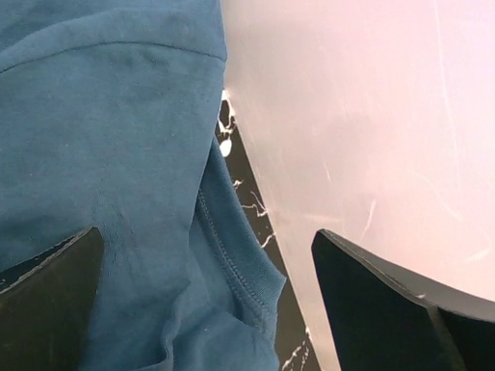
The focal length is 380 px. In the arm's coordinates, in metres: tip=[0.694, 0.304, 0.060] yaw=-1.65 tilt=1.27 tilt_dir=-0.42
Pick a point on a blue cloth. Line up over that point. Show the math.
Blue cloth: at (60, 78)
Going straight down, the gripper lands at: (180, 241)
Error right in the picture ≈ -0.058 m
Error up in the picture ≈ 0.050 m
Picture right, in the arm's axes = (cos(yaw), sin(yaw)) = (cos(-1.65), sin(-1.65)) = (-0.079, -0.997)
Picture up, in the arm's axes = (-sin(yaw), cos(yaw)) = (0.997, -0.079)
Move = error right · picture right + error up · picture up = -0.058 · (-0.079, -0.997) + 0.050 · (0.997, -0.079) = (0.054, 0.054) m
New position = tip + move = (0.694, 0.304) + (0.054, 0.054) = (0.748, 0.358) m
Distance to move = √(0.054² + 0.054²) = 0.076 m
Lined up before the move (within 0.02 m)? 0.076 ≥ 0.02, so no
